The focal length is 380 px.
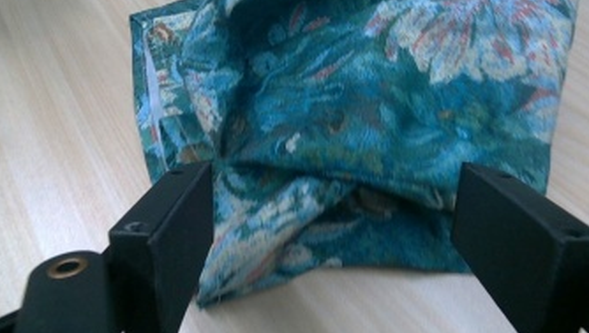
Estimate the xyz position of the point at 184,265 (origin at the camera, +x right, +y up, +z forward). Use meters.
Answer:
(-0.023, -0.020, 0.079)

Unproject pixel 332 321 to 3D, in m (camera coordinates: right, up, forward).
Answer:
(0.015, -0.061, 0.152)

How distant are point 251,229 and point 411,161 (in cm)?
6.7

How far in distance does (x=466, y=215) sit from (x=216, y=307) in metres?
0.105

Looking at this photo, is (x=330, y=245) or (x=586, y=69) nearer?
(x=330, y=245)

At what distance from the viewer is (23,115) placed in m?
0.199

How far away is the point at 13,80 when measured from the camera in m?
0.212

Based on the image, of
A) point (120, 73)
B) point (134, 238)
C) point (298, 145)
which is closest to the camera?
point (134, 238)

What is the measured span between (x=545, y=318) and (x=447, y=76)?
0.352 feet

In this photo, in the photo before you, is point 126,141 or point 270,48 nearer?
point 270,48

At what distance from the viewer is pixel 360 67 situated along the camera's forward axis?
0.498 ft

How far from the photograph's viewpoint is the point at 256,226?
14.5 centimetres

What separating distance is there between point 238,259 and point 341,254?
4.4 centimetres

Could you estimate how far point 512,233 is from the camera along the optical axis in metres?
0.078

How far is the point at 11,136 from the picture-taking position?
7.57 inches

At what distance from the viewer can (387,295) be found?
0.159m

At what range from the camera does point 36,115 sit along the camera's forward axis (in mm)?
199

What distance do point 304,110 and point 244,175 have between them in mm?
36

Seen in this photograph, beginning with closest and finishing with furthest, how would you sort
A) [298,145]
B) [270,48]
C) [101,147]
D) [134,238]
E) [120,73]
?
[134,238] < [298,145] < [270,48] < [101,147] < [120,73]

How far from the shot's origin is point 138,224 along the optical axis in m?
0.069

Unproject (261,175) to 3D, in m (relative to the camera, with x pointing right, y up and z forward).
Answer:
(-0.013, -0.004, 0.156)

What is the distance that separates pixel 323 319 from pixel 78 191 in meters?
0.125

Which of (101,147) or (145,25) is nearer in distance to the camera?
(101,147)
